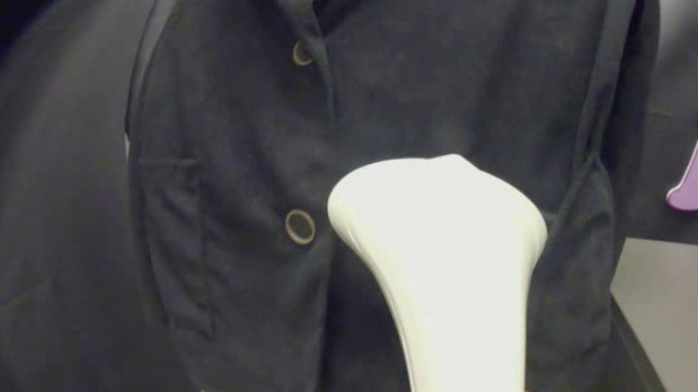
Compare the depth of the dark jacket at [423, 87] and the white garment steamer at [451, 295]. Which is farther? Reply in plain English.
Farther: the dark jacket
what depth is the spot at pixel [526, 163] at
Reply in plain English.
Roughly 19.5 cm.
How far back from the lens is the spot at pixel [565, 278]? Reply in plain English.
Somewhere near 18.8 cm.
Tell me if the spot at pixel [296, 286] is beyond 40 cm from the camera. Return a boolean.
false
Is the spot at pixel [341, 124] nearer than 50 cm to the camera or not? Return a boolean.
true
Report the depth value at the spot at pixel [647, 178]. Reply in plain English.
55.3 cm from the camera.
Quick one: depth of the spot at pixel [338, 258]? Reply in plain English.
Maybe 22.5 cm.
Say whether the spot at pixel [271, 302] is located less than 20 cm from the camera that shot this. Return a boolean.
false
